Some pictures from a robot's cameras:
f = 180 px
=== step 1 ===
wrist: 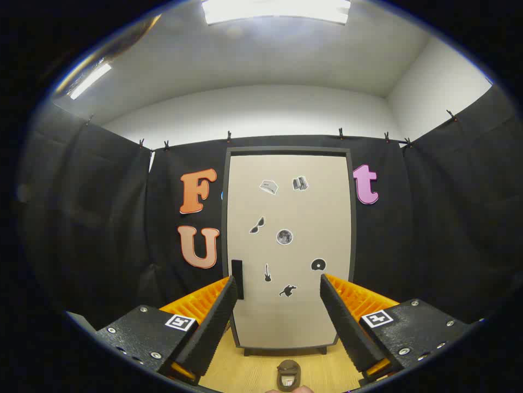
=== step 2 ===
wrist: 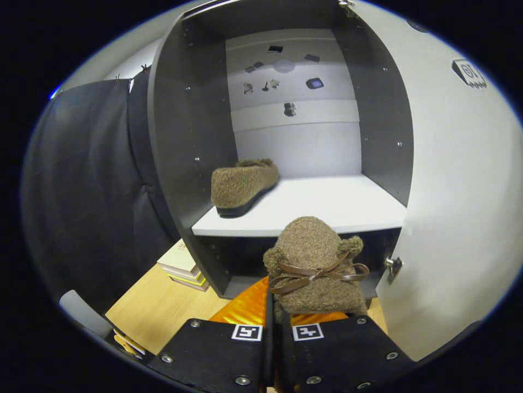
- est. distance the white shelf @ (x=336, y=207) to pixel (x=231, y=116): 37.9 cm
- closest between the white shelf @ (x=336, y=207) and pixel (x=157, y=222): the white shelf @ (x=336, y=207)
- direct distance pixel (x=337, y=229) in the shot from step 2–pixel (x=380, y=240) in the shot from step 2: 16.3 cm
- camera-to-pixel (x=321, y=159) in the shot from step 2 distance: 43.0 cm
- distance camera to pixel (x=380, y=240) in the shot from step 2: 28.4 cm
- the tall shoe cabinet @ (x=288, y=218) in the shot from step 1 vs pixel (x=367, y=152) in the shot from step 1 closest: the tall shoe cabinet @ (x=288, y=218) in the shot from step 1
